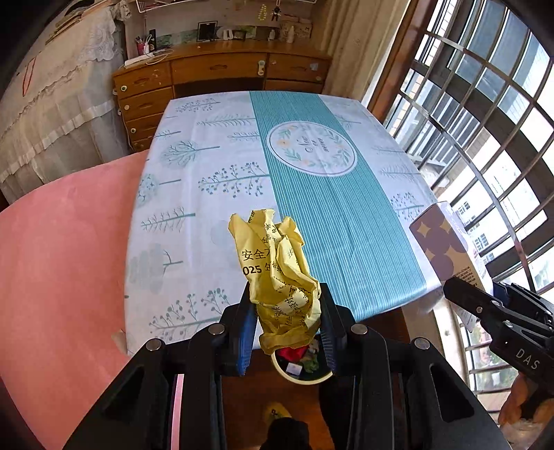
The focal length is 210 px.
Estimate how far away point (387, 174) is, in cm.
47.4
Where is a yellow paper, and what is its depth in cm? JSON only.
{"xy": [283, 291], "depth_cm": 9.7}
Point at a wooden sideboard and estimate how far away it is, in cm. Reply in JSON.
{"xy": [220, 66], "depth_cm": 79.9}
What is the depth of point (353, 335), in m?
0.074
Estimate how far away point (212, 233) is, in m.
0.337
